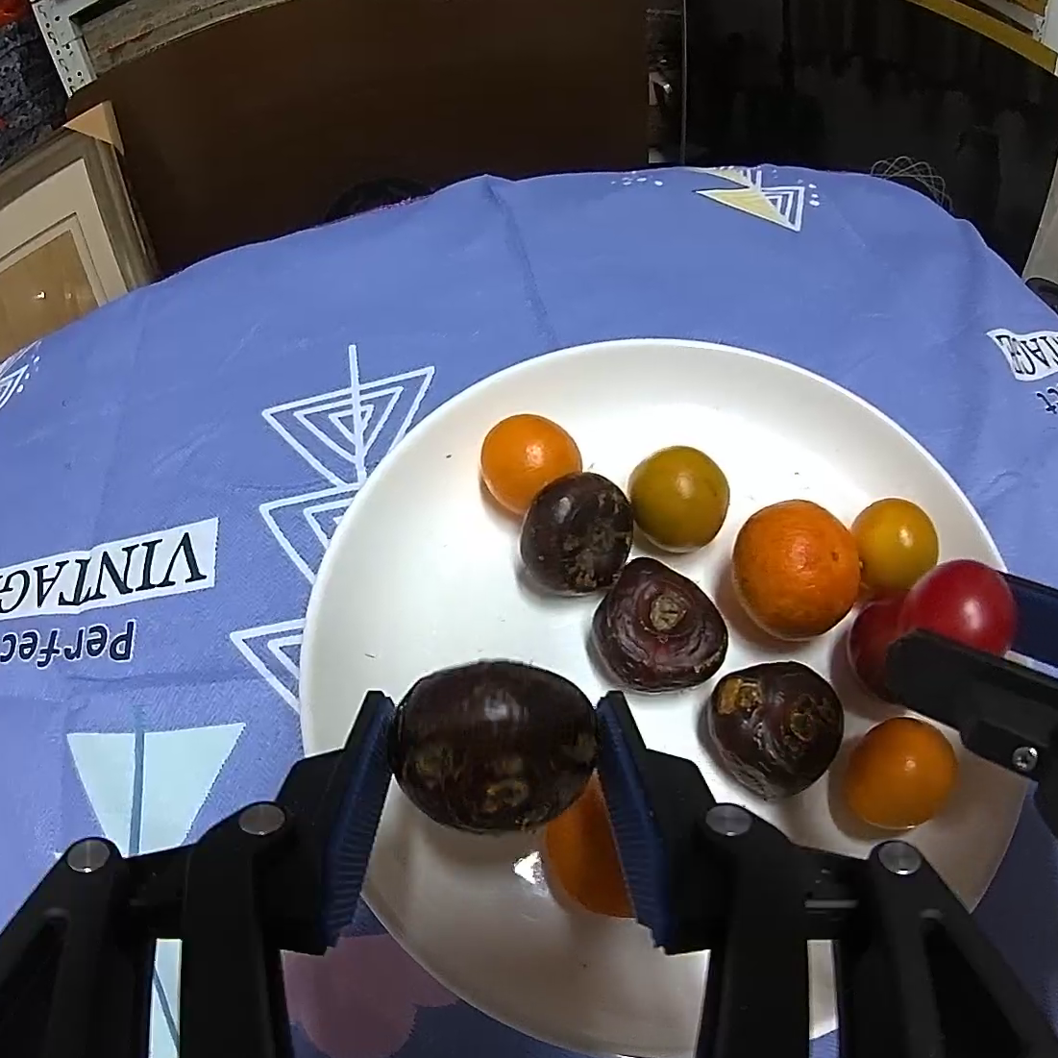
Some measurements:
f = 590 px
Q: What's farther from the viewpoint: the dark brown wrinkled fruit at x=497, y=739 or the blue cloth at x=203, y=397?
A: The blue cloth lies farther out.
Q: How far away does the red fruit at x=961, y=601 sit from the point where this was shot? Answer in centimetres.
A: It's about 9.4 cm away.
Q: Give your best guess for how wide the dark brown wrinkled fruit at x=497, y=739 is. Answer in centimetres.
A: Close to 3.8 cm.
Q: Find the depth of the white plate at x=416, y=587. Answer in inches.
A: Somewhere near 7.9 in.
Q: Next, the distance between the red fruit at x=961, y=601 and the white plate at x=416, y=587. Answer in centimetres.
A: ~16.3 cm
